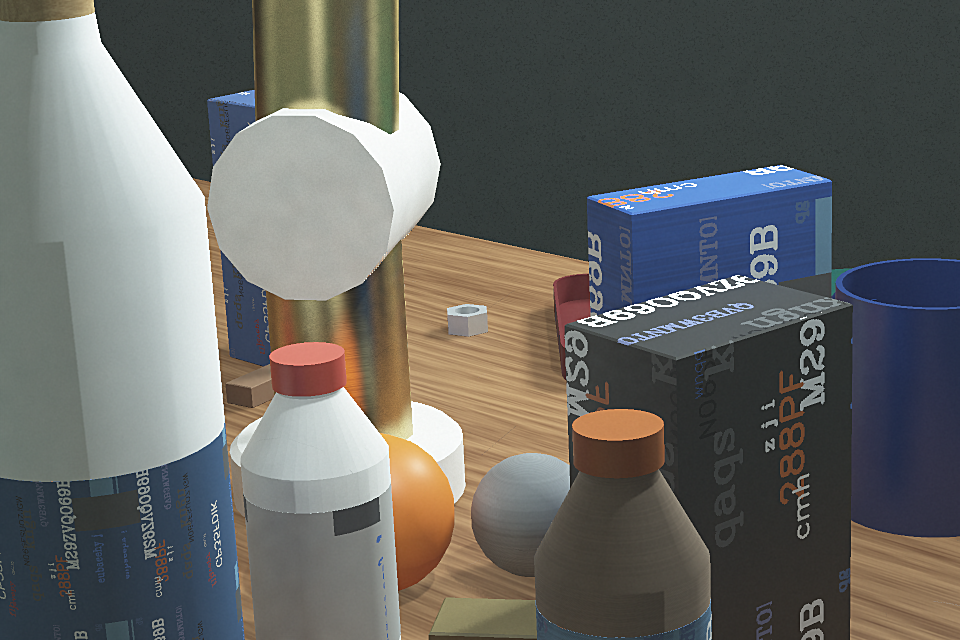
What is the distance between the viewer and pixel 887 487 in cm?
92.2

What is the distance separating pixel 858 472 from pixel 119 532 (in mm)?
430

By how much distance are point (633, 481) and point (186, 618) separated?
6.03 inches

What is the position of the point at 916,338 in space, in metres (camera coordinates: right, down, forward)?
(0.200, 0.008, 0.895)

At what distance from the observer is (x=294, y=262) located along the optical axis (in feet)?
3.019

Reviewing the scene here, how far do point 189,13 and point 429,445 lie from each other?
2.574 m

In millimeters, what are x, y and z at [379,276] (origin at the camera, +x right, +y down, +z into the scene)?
(-49, -21, 945)

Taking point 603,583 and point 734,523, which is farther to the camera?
point 734,523

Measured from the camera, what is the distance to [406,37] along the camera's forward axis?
3.458m

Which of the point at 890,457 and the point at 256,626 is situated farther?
the point at 890,457

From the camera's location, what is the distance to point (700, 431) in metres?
0.706

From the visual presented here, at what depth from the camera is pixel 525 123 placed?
11.527 ft

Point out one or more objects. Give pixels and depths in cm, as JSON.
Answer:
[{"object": "nut", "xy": [467, 320], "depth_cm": 125.7}]

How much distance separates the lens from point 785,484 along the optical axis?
0.741m

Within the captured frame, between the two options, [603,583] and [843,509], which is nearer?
[603,583]

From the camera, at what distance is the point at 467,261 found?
4.724 feet

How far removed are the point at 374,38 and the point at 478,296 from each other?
455mm

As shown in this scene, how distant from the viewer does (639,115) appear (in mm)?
3520
